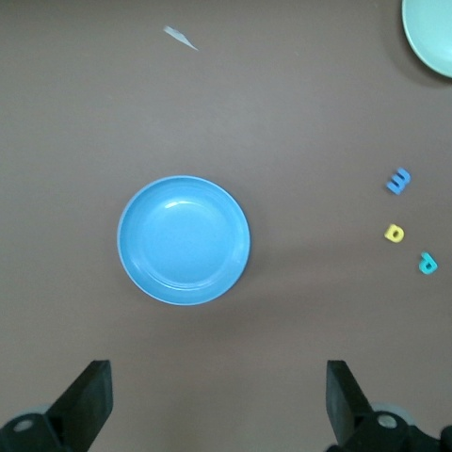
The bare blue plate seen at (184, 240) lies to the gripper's left.
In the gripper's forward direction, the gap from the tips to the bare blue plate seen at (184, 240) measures 40.7 cm.
